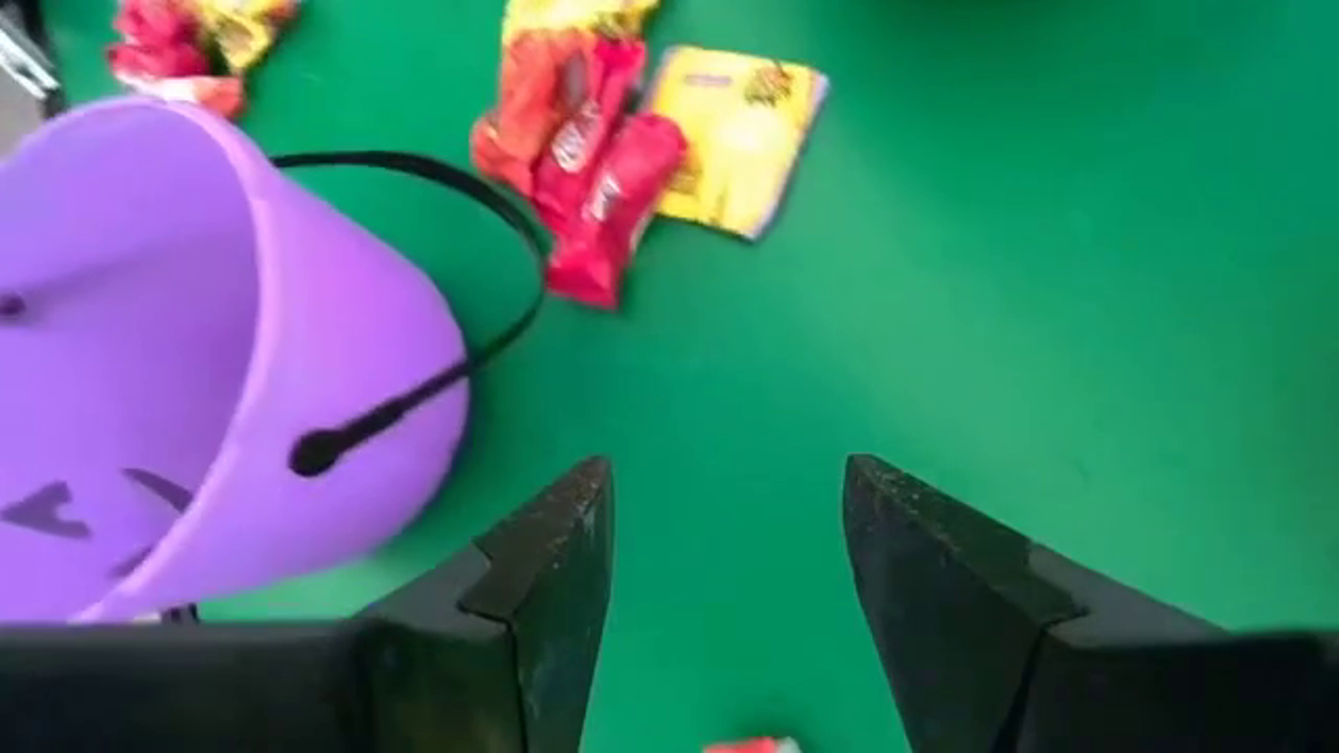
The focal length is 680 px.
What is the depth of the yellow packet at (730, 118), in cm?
31.1
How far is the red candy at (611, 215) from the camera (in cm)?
29.2
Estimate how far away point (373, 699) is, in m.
0.036
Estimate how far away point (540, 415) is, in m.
0.305
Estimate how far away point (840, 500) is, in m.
0.259
